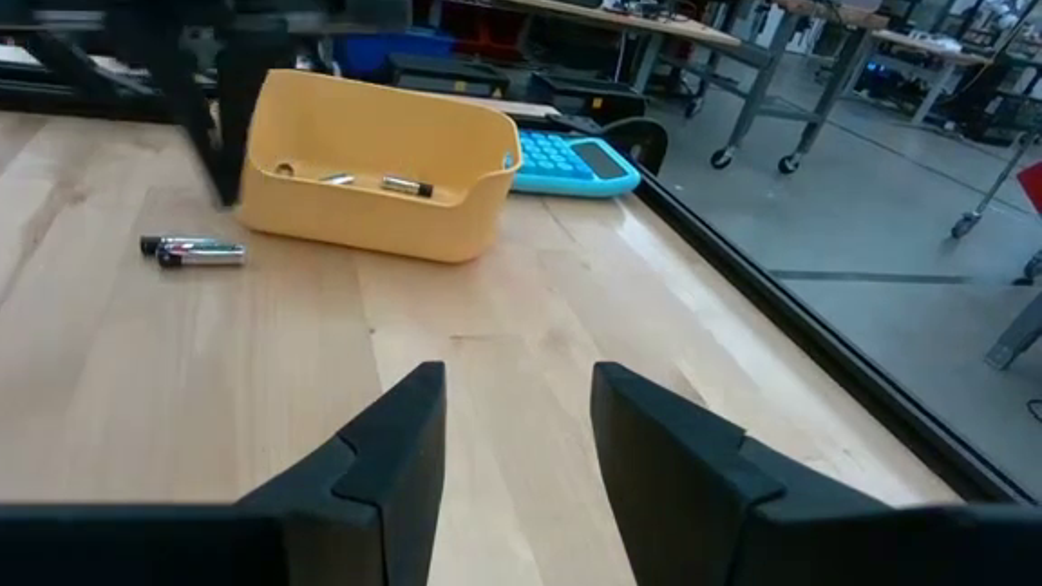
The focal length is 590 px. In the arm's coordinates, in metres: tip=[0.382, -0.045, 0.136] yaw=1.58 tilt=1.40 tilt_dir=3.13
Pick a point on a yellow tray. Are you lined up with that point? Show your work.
Yellow tray: at (337, 125)
Where the gripper would land if it went straight down: below the picture
Gap right in the picture ≈ -0.109 m
Gap up in the picture ≈ 0.401 m
Picture right, in the arm's axes = (cos(yaw), sin(yaw)) = (cos(1.58), sin(1.58)) = (-0.009, 1.000)
Picture up, in the arm's axes = (-sin(yaw), cos(yaw)) = (-1.000, -0.009)
Move = gap right * picture right + gap up * picture up = -0.109 * (-0.009, 1.000) + 0.401 * (-1.000, -0.009) = (-0.400, -0.113) m
Goal = tip + move = (0.382, -0.045) + (-0.400, -0.113) = (-0.018, -0.158) m
Length of the move = sqrt((-0.400)^2 + (-0.113)^2) = 0.416 m
Lined up (within 0.02 m)? 0.416 >= 0.02, so no
